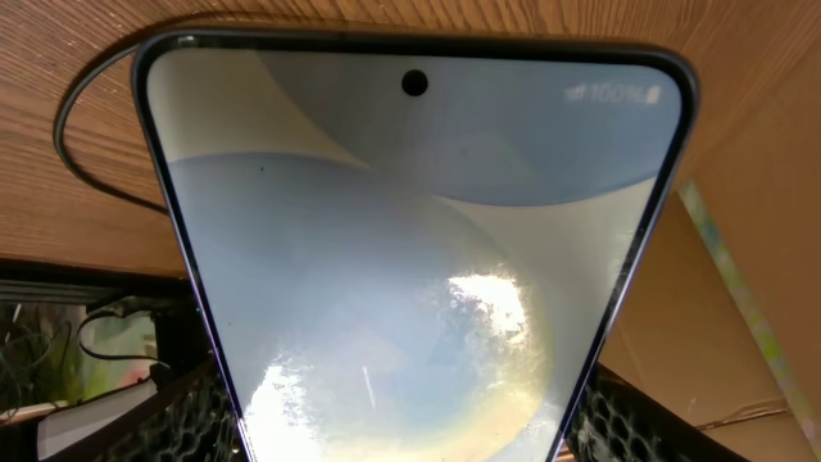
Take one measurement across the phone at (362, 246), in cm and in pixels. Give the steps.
Physical size ≈ 7.7 cm
Edge pixels: (181, 244), (640, 250)
Apparent size = sqrt((640 - 181)^2 + (250 - 244)^2) = 459 px
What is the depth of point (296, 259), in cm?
7.1
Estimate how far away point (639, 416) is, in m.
0.07
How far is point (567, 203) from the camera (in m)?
0.07
